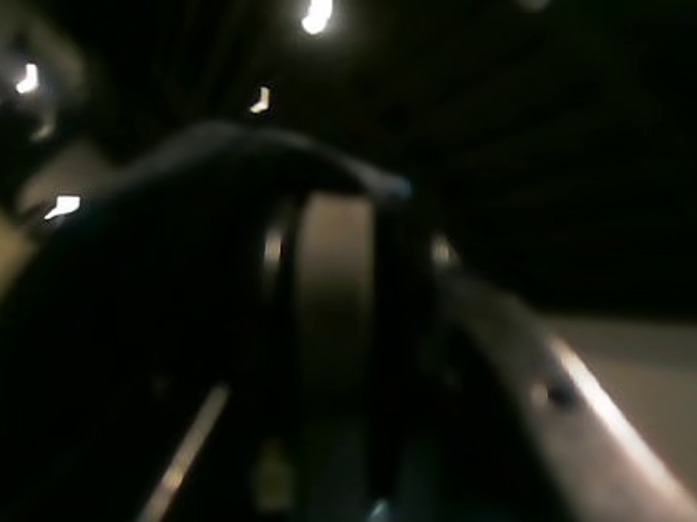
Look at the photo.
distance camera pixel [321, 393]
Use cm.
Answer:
9
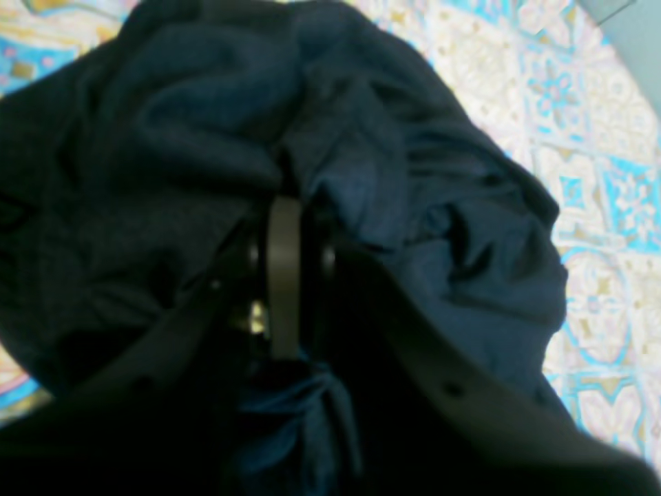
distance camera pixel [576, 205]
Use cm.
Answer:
31
